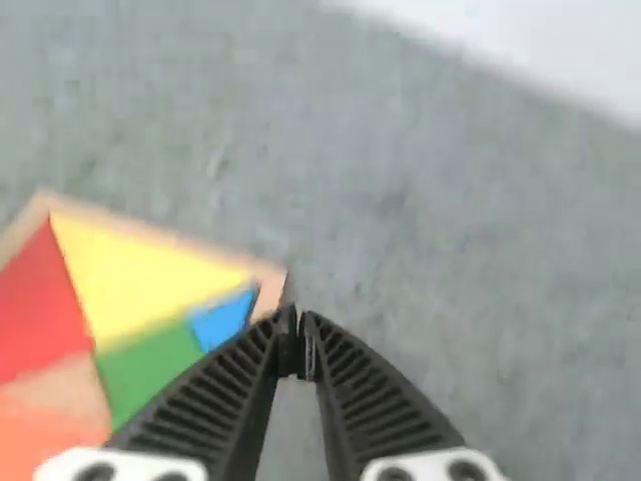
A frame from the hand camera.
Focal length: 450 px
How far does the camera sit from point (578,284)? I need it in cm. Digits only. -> 24.5
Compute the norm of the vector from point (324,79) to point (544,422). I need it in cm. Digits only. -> 23.4
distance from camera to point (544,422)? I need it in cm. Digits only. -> 19.7
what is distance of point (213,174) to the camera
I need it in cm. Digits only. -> 24.1
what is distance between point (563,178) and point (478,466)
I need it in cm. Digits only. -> 26.9
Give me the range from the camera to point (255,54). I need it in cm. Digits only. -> 31.0
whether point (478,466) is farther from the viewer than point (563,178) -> No
